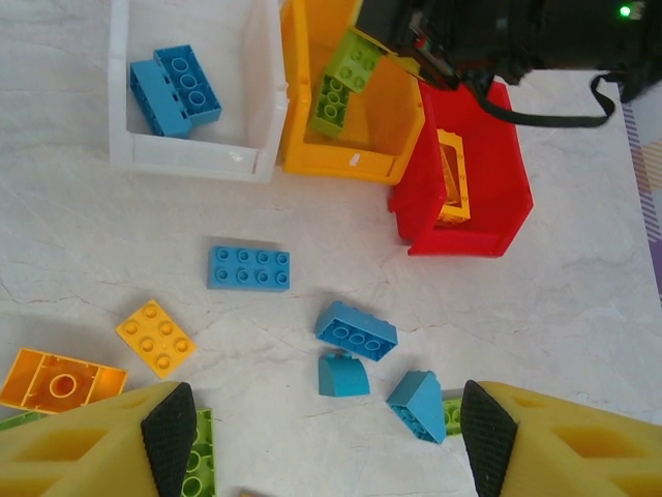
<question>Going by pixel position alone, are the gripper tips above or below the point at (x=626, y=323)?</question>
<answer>In the image, the gripper tips are below the point at (x=626, y=323).</answer>
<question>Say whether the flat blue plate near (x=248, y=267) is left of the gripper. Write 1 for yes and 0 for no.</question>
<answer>1</answer>
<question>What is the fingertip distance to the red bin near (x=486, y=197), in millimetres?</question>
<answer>Around 395 mm to the red bin near (x=486, y=197).</answer>
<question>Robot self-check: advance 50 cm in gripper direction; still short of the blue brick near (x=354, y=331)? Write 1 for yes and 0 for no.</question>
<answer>0</answer>
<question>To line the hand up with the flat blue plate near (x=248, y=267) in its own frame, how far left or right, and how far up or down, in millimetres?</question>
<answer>Go 61 mm to the left and 82 mm down.</answer>
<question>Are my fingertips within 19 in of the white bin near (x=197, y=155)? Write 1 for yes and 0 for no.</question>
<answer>1</answer>
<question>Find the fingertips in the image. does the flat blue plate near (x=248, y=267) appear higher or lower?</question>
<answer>In the image, the flat blue plate near (x=248, y=267) appears higher than the fingertips.</answer>
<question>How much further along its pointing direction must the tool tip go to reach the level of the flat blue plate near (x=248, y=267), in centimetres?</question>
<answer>Roughly 21.6 cm ahead of the tips.</answer>
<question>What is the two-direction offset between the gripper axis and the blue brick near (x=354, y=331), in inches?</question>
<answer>To line the gripper up with the blue brick near (x=354, y=331) in its own frame, it should move 1.0 in to the right and 5.5 in down.</answer>
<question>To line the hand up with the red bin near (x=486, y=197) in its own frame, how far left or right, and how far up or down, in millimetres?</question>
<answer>In the tool frame, pointing the fingers straight at the red bin near (x=486, y=197) calls for a shift of 174 mm to the right and 68 mm down.</answer>
